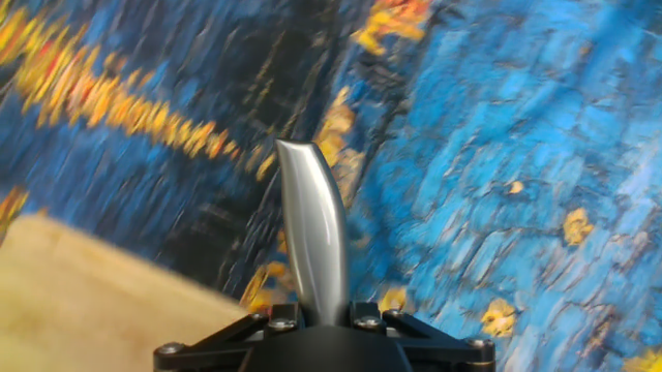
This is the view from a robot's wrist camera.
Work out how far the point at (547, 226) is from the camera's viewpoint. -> 304 mm
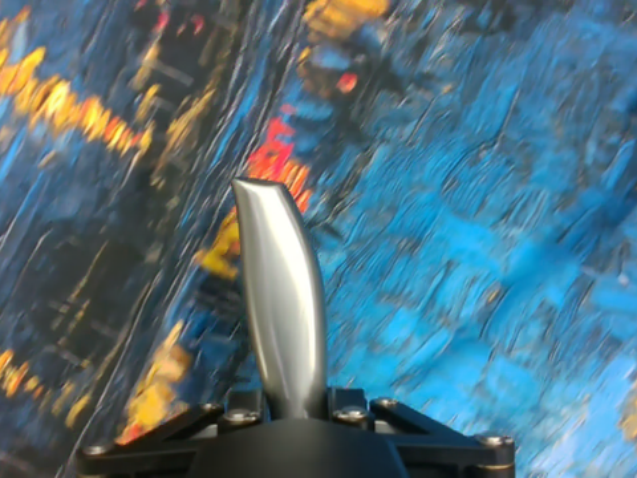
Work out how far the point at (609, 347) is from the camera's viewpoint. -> 298 mm
